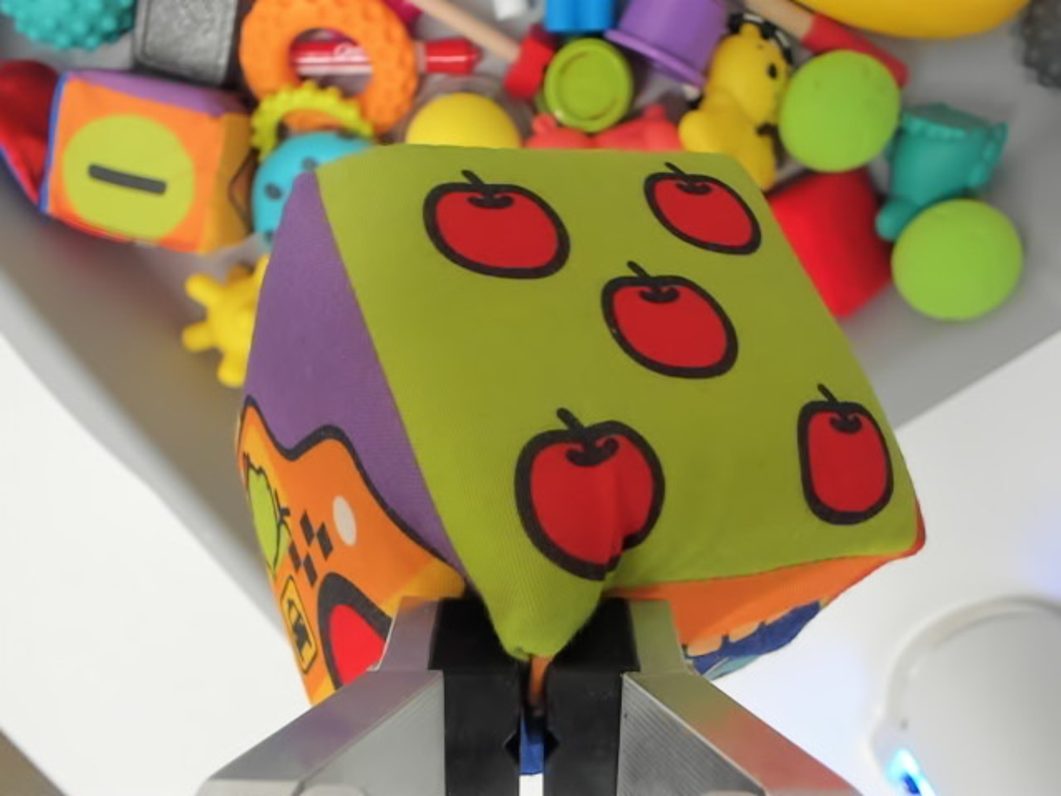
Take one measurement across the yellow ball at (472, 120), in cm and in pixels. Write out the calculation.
True span ≈ 5.1 cm
Opposite edges: (411, 120), (511, 120)
Apparent span = 511 - 411 = 100 px
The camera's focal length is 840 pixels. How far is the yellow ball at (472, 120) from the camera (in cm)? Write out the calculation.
Distance from the camera = focal length · true span / apparent span = 840 · 5.1 / 100 = 42.8 cm
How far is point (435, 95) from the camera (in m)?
0.466
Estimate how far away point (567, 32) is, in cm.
44.5
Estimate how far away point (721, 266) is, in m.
0.138
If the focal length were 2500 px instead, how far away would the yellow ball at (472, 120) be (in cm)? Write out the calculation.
Distance from the camera = focal length · true span / apparent span = 2500 · 5.1 / 100 = 127.5 cm
